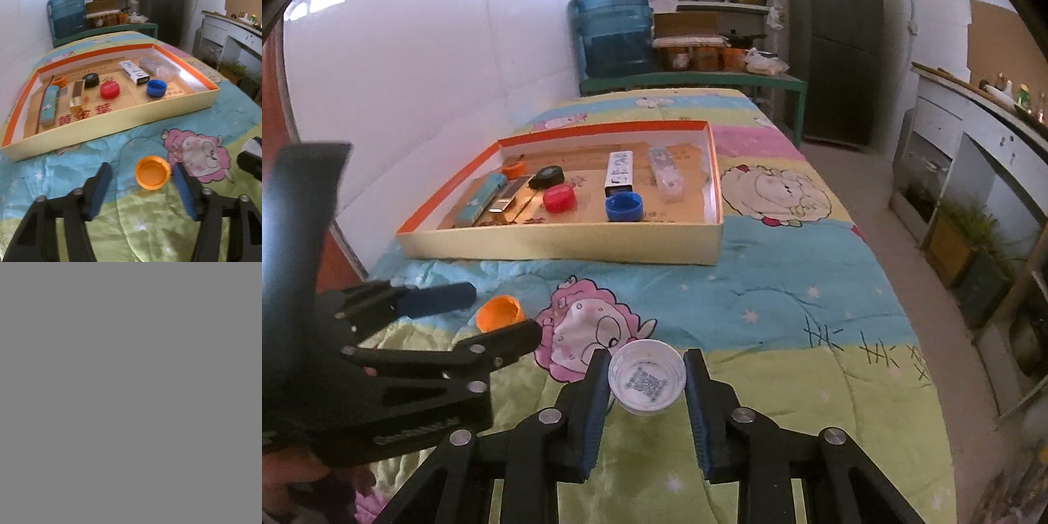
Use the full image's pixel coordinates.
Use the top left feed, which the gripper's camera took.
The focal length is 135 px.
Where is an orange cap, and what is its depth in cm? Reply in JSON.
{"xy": [152, 172], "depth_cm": 11.7}
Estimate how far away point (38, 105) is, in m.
0.173
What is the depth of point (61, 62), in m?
0.238
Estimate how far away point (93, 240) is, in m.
0.078
